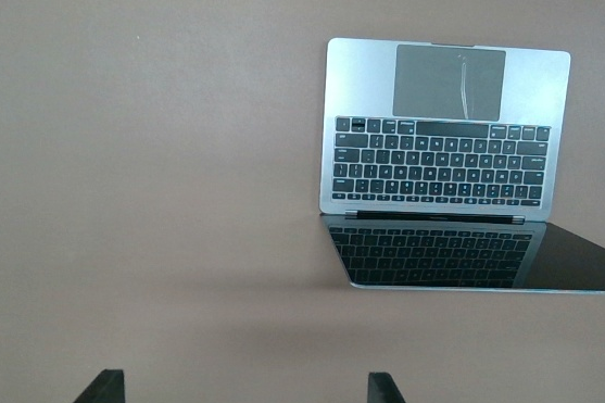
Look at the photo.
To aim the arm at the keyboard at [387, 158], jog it 150 mm right and 110 mm up.
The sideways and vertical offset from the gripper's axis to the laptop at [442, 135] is 218 mm right and 138 mm up.
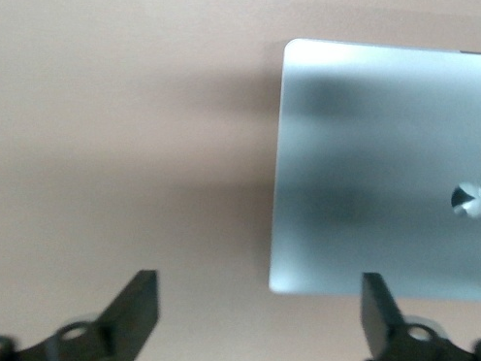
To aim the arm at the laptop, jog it 127 mm right and 30 mm up.
